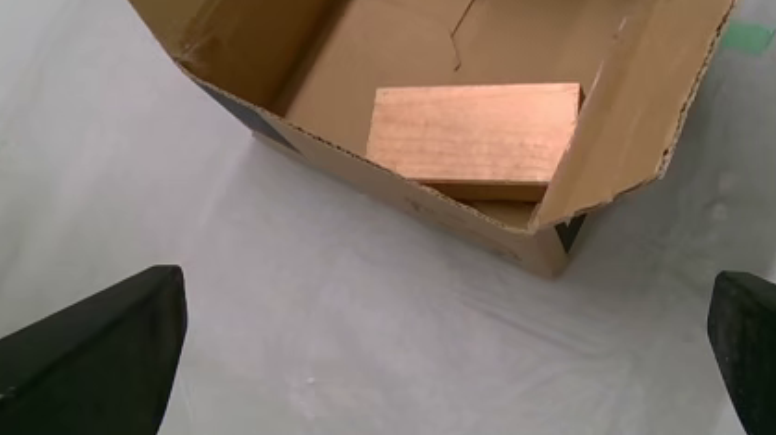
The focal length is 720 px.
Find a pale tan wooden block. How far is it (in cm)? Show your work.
Pixel: (478, 141)
Endpoints: (474, 86), (474, 198)
Span in the image = 198 − 86 = 112 px
Physical span ≈ 6.7 cm
Depth = focal length × physical span / span in the image = 720 × 6.7 / 112 = 43.1 cm
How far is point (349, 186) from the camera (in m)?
0.477
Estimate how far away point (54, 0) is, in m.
0.640
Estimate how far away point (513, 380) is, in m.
0.403
